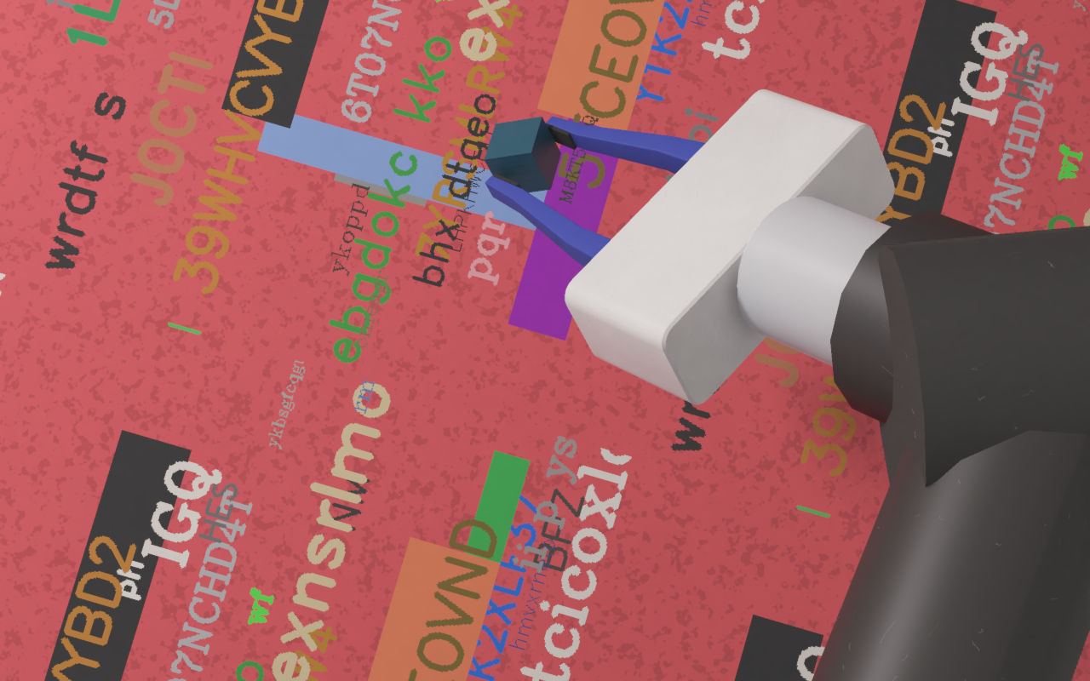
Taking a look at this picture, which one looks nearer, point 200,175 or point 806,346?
point 806,346

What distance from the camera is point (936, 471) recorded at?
2.535 feet

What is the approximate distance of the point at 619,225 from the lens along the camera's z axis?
1172 mm

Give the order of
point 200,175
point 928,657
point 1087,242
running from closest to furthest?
point 928,657
point 1087,242
point 200,175

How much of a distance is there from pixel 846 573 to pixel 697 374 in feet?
0.96

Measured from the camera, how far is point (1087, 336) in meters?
0.77

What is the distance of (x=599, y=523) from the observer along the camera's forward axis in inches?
45.59

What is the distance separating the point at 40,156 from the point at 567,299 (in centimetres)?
37.6

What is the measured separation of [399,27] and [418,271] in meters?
0.12

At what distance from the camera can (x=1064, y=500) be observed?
763 millimetres

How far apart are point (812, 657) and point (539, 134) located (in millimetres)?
312

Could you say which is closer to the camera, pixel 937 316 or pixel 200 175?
pixel 937 316

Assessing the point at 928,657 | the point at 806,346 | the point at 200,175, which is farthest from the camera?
the point at 200,175

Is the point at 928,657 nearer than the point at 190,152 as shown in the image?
Yes

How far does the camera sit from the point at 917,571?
0.76 meters

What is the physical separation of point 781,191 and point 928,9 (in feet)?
1.04

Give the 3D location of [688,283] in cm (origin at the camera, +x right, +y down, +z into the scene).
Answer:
(5.4, -2.1, 88.9)

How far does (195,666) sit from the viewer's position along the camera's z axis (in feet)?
3.78

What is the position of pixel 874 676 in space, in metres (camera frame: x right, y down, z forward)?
(0.104, 0.106, 0.746)

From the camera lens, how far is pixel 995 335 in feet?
2.52

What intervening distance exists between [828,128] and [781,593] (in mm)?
313

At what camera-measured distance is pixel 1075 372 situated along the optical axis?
0.77 m

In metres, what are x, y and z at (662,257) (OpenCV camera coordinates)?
(0.045, -0.032, 0.905)
